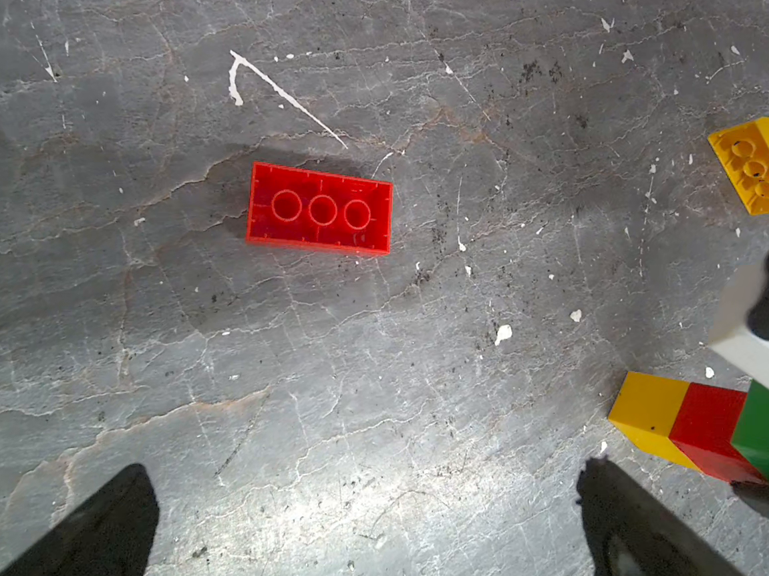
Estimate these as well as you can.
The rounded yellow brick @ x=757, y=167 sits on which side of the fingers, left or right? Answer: right
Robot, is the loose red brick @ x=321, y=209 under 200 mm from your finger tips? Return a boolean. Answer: true
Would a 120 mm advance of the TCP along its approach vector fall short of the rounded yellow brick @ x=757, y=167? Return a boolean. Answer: true
